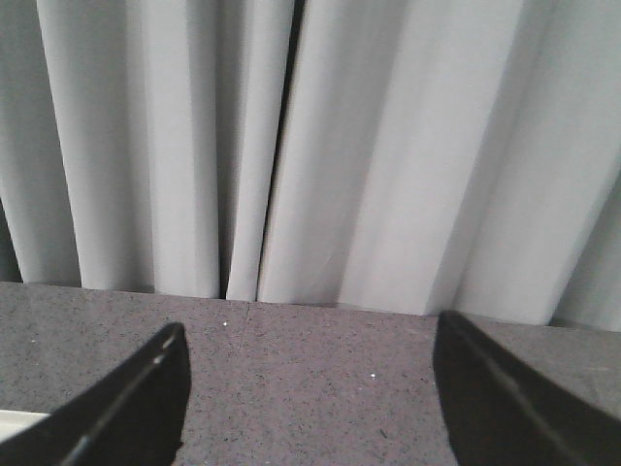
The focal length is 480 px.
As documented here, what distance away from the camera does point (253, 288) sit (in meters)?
0.663

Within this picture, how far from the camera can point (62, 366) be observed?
1.786 ft

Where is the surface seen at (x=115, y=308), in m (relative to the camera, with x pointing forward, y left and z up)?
(0.632, 0.252, -0.114)

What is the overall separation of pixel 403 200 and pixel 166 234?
310mm

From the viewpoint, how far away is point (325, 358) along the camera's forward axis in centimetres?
58.8

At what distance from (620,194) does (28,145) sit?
29.02 inches

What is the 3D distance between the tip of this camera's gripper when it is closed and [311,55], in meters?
0.428

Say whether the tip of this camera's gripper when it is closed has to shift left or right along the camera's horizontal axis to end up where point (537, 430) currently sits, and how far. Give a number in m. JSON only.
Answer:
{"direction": "right", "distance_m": 0.029}

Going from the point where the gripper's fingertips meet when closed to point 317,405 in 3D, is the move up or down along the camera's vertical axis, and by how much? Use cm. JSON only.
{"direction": "down", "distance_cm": 17.1}

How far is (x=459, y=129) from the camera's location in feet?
1.769

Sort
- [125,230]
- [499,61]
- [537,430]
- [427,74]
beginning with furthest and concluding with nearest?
[125,230] → [427,74] → [499,61] → [537,430]

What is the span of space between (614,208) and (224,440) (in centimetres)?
55.4

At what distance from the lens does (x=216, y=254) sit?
63.9 centimetres

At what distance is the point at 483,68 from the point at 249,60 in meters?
0.243

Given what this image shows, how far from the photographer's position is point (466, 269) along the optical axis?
2.220 ft

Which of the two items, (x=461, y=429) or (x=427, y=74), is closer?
(x=461, y=429)

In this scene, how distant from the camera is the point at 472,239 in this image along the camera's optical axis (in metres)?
0.637

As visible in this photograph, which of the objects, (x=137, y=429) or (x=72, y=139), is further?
(x=72, y=139)

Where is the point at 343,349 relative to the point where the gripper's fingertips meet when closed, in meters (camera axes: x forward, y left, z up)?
(0.488, -0.042, -0.129)

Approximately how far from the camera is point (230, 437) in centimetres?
48.7

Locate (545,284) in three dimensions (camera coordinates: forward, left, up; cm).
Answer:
(65.2, -32.2, -8.6)

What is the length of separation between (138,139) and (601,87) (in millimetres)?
530

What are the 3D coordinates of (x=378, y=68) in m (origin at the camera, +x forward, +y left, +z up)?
(0.536, -0.080, 0.171)

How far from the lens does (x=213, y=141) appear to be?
550mm

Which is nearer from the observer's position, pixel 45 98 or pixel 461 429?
pixel 461 429

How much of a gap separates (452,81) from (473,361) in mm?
482

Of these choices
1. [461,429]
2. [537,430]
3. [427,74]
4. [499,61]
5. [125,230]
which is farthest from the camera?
[125,230]
